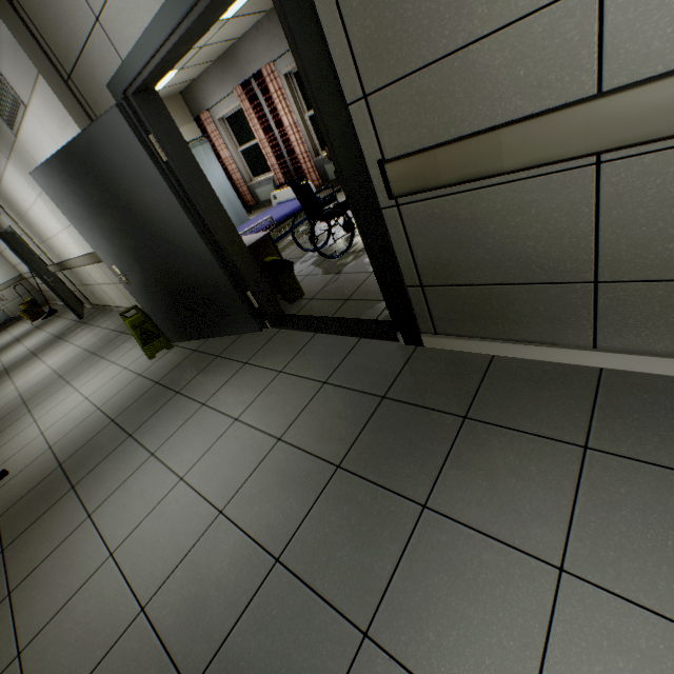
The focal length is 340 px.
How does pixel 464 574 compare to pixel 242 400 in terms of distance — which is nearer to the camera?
pixel 464 574

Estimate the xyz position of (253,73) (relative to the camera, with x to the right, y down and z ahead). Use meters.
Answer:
(-1.81, -5.70, 7.29)

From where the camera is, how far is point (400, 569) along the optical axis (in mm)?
1309

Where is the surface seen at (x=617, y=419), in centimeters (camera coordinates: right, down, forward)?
(119, 35, 143)

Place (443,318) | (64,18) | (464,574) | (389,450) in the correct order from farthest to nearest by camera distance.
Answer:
(64,18), (443,318), (389,450), (464,574)

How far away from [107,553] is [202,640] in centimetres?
95

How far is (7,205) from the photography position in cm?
633

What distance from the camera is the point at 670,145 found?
1.05 m

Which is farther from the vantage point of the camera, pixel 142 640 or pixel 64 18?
pixel 64 18

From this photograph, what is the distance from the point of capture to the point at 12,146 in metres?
4.23

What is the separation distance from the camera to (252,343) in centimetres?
331

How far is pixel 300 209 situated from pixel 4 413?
4.89 metres

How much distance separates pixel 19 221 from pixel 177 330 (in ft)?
18.6

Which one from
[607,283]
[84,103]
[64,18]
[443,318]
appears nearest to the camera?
[607,283]

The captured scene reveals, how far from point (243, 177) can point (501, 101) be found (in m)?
9.68

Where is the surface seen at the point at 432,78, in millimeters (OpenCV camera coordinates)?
(364, -987, 1287)

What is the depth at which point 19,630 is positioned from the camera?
5.81 feet

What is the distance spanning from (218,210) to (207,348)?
1.48 meters

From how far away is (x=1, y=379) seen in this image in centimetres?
608

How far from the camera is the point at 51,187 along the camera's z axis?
305 centimetres

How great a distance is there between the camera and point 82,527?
2.20 metres

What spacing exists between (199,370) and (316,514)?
7.10ft

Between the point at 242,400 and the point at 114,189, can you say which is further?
the point at 114,189
